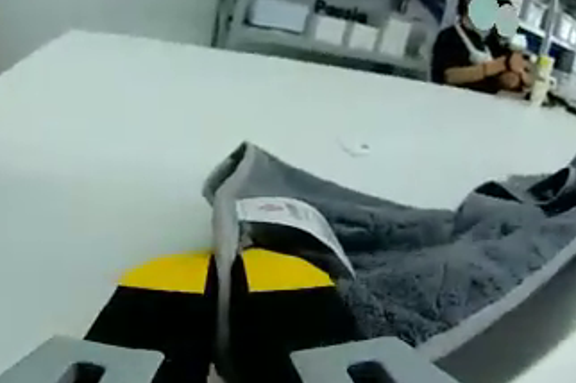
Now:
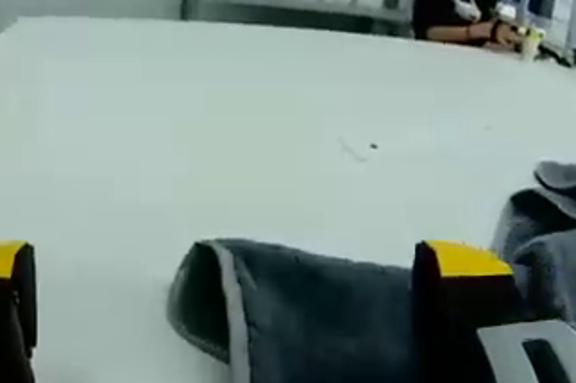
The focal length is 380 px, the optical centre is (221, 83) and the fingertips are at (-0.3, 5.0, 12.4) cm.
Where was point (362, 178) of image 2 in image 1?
[353, 164]
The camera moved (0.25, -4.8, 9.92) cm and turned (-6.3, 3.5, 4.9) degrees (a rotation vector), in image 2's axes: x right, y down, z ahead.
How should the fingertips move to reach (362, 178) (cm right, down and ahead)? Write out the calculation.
In image 1: (353, 164)
Lens distortion: large, but it mostly cancels out here
Corrected for the turn = (353, 164) rotated by (6.3, -3.5, -4.9) degrees = (330, 110)
Shift in y = 110 - 178 = -68 px
Pixels from centre = 110 - 83 = 27 px
Depth = (focal length * move down - pixels from centre * move ahead) / shift = (380 * (-4.8) - 27 * 9.92) / (-68) = (-1824 - 267.84) / (-68) = -2091.84 / (-68) = 30.8 cm
Right of the camera ~ 12.2 cm
Down from the camera ~ 8.2 cm
From the fingertips = (right, down, depth) - fingertips = (12.2, 8.2, 30.8) - (-0.3, 5.0, 12.4) = (12.5, 3.2, 18.4) cm
Is that point where the fingertips would close? no
